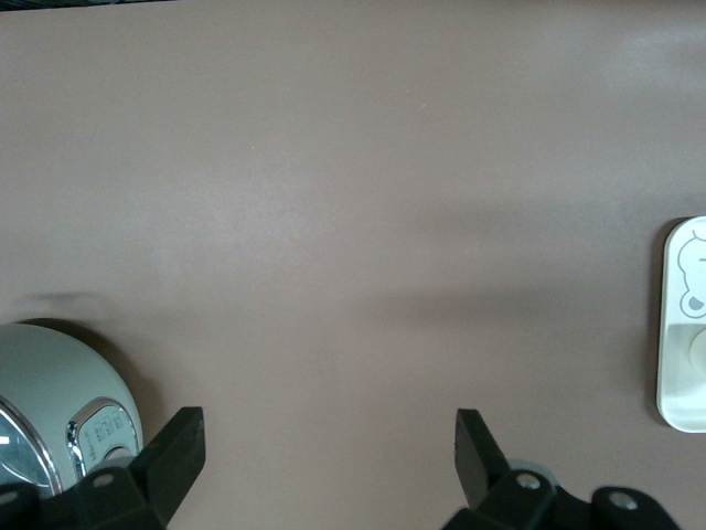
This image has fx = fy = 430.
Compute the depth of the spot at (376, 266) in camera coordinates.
It's 17.5 in away.
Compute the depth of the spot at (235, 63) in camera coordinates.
It's 16.9 in away.
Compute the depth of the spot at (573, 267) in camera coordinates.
It's 17.2 in away.
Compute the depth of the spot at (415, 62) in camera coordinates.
It's 16.6 in away.
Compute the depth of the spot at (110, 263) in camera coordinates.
It's 17.9 in away.
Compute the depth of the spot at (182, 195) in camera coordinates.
It's 17.5 in away.
